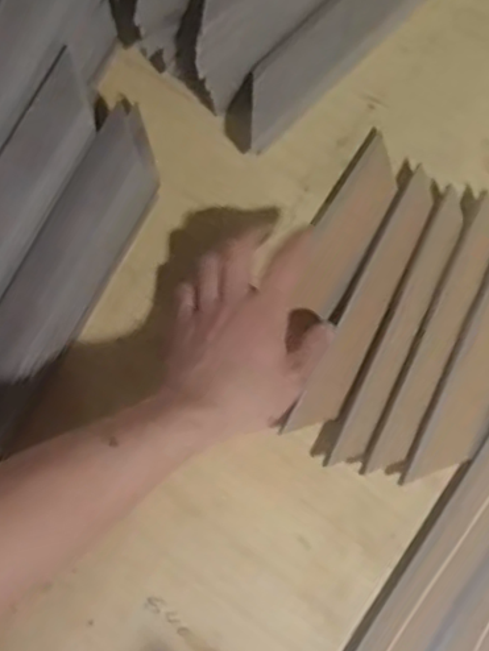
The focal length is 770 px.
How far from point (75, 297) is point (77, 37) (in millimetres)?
186

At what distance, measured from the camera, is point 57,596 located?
0.54m

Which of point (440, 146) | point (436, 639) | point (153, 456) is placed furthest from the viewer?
point (440, 146)

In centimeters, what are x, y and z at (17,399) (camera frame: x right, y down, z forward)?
(-15.9, 5.2, 52.7)

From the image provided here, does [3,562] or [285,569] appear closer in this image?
[3,562]

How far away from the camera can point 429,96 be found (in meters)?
0.64

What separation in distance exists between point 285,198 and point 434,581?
1.002ft

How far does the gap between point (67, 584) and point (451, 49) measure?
51.4 centimetres

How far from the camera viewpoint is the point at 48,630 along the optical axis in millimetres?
531

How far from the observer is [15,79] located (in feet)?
1.78

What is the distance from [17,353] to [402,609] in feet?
1.06

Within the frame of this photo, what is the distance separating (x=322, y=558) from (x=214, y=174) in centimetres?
30.8

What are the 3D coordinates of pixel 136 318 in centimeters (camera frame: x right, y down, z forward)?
(-8.4, -0.5, 59.2)

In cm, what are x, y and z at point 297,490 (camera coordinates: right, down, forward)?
(3.8, 12.2, 56.1)

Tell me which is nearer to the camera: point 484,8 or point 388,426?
point 388,426

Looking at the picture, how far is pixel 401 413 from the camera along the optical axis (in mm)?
559

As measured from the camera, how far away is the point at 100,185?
55.5 centimetres

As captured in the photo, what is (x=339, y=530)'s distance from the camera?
555 millimetres

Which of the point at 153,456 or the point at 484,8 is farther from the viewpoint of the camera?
the point at 484,8

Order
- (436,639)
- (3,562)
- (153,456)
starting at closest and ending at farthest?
1. (3,562)
2. (153,456)
3. (436,639)

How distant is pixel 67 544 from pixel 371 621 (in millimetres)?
239

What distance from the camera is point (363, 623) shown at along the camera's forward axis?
53.5 cm

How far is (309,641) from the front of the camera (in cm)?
53.7
